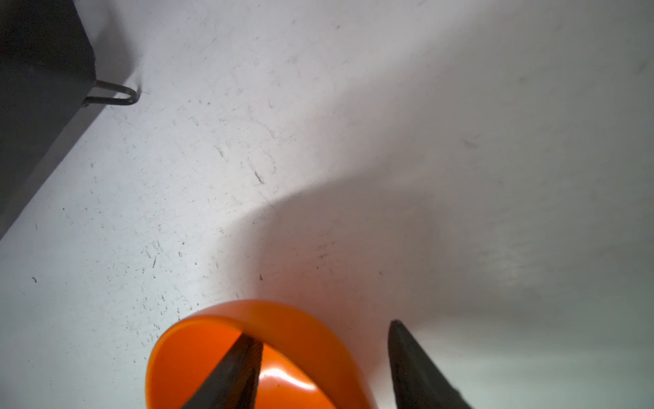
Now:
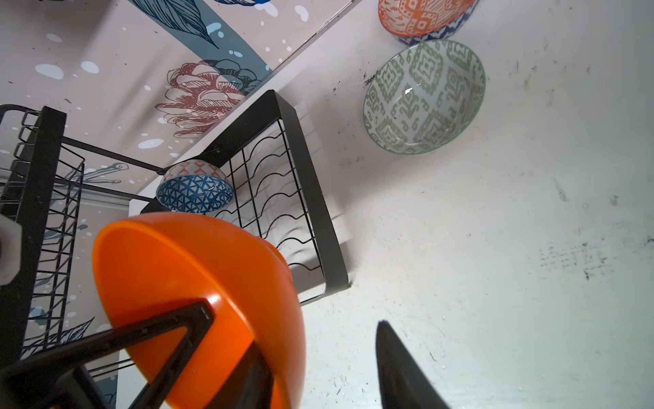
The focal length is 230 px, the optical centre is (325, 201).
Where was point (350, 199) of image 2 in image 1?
out of view
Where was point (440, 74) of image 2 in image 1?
out of view
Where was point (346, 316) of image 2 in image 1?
[143, 150]
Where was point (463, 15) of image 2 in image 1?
out of view
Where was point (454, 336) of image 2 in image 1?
[286, 133]
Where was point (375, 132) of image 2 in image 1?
out of view
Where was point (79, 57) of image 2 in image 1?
out of view
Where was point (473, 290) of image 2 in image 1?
[316, 30]
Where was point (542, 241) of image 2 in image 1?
out of view
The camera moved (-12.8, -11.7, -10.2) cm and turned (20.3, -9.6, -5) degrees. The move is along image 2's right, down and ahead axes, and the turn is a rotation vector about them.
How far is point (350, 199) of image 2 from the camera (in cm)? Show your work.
Match in image 1: out of view, so can't triangulate
Estimated depth ≈ 31.8 cm
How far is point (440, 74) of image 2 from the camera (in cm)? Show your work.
Match in image 1: out of view, so can't triangulate
Estimated depth ≈ 26.0 cm
